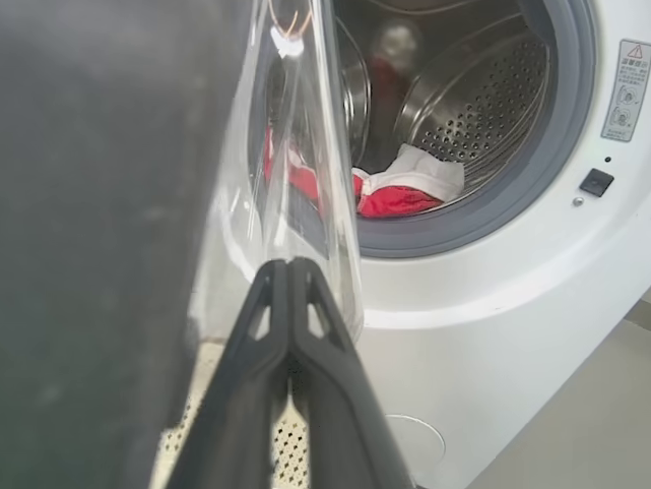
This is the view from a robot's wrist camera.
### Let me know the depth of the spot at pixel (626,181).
45.9 cm

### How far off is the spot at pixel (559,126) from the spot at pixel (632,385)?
86.5 cm

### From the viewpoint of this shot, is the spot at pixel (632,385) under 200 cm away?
Yes

